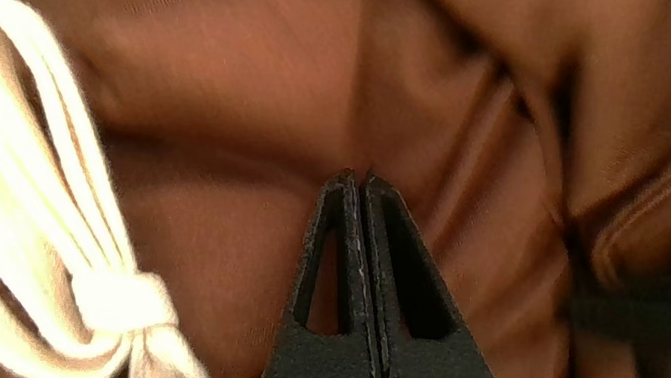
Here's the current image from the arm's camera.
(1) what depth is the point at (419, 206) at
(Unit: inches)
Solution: about 5.0 inches
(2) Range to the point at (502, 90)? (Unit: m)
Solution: about 0.130 metres
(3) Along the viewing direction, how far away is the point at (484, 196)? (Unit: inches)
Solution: about 5.1 inches
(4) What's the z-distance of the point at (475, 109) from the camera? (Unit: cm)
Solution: about 12.9 centimetres
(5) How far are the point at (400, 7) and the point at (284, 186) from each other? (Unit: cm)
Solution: about 5.3 centimetres
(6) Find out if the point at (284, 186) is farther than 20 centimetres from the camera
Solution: no
